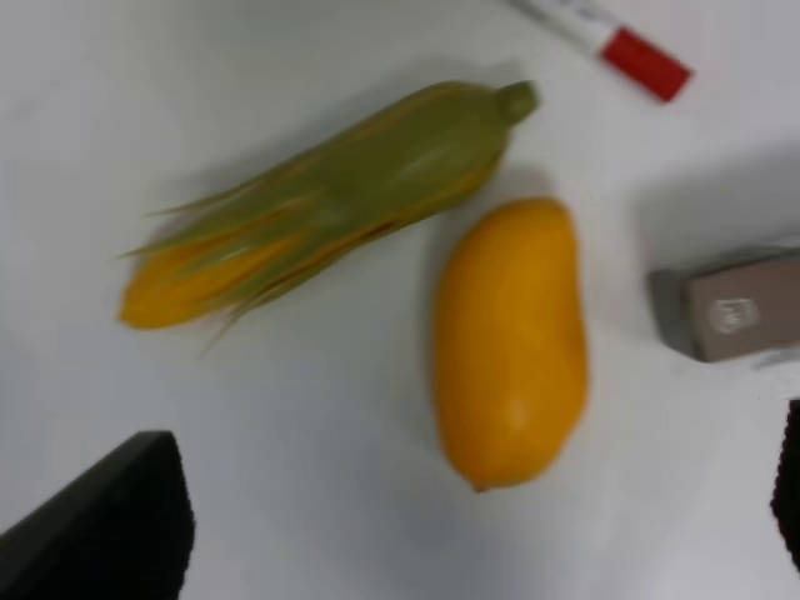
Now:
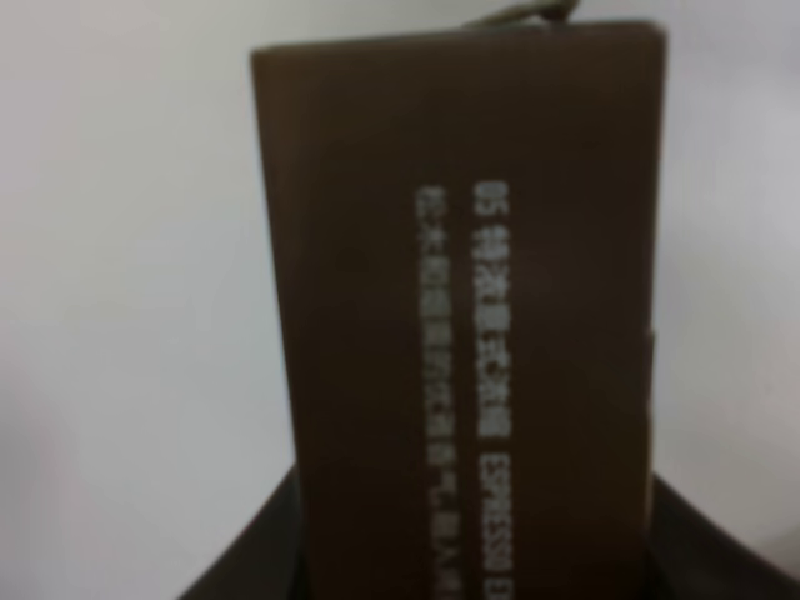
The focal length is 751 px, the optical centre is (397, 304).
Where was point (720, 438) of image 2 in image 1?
[220, 58]
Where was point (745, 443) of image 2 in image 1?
[238, 63]
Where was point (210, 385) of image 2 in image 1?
out of view
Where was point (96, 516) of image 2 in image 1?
out of view
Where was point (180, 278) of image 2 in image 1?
out of view
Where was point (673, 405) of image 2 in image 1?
[189, 29]
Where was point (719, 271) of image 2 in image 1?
out of view
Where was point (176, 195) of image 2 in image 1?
out of view
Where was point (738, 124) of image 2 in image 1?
out of view
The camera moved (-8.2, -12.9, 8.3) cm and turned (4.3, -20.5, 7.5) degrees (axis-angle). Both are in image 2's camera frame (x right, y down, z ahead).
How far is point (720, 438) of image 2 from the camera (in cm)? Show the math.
Match in image 1: (220, 58)
Lens distortion: small
Corrected for the turn = (220, 58) rotated by (-4.3, 20.5, -7.5) degrees = (467, 131)
Shift in y = 131 − 438 = -307 px
Pixels from centre = 131 − 304 = -173 px
Depth = (focal length × move down − pixels from centre × move ahead) / shift = (751 × (-12.9) − (-173) × 8.3) / (-307) = (-9687.9 − (-1435.9)) / (-307) = -8252 / (-307) = 26.9 cm
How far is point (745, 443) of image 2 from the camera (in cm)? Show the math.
Match in image 1: (238, 63)
Lens distortion: small
Corrected for the turn = (238, 63) rotated by (-4.3, 20.5, -7.5) degrees = (484, 132)
Shift in y = 132 − 443 = -311 px
Pixels from centre = 132 − 304 = -172 px
Depth = (focal length × move down − pixels from centre × move ahead) / shift = (751 × (-12.9) − (-172) × 8.3) / (-311) = (-9687.9 − (-1427.6)) / (-311) = -8260.3 / (-311) = 26.6 cm
